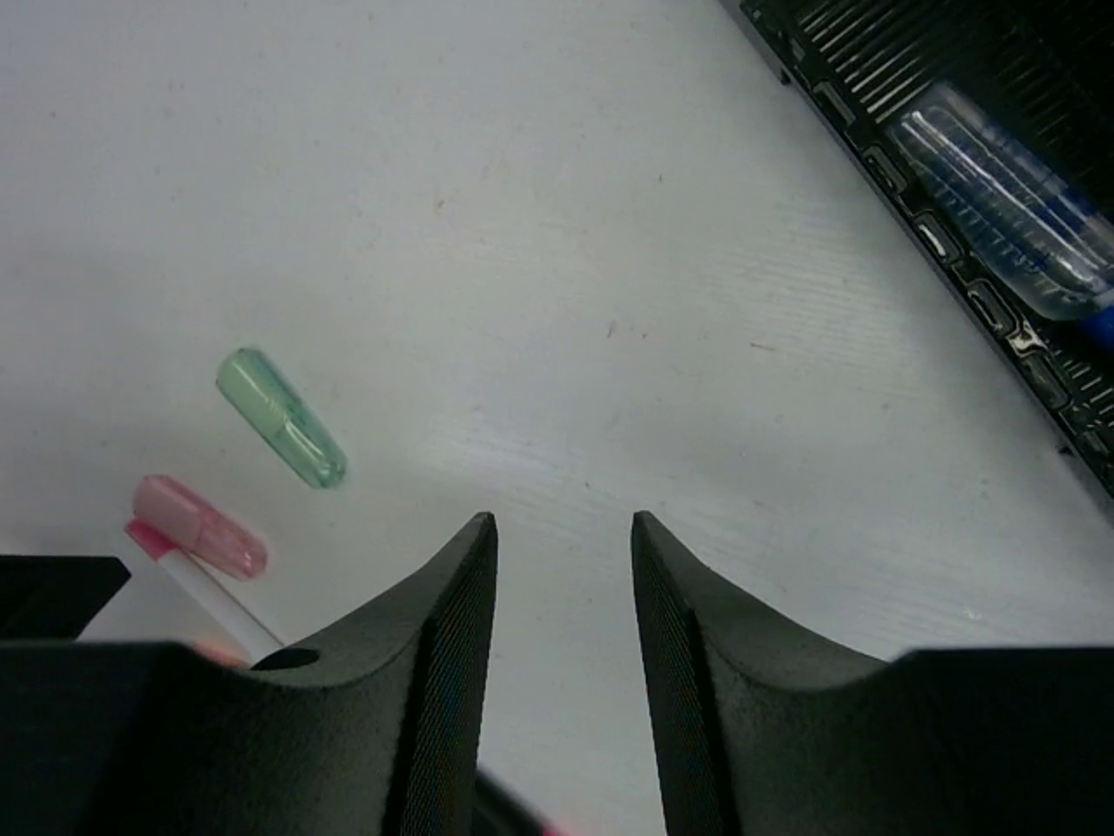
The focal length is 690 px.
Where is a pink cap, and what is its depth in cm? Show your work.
Pixel: (164, 504)
Opposite edges: (186, 549), (213, 508)
Apparent size = sqrt((213 - 186)^2 + (549 - 508)^2) = 49 px
Real size ≈ 2.7 cm
Depth = focal length * real size / apparent size = 690 * 2.7 / 49 = 38.0 cm
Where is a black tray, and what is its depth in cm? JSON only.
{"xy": [1031, 60], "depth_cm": 23.6}
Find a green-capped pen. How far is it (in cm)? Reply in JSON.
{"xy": [249, 378], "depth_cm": 34.7}
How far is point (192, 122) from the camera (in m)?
0.356
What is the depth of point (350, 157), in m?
0.328
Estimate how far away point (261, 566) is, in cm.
35.3
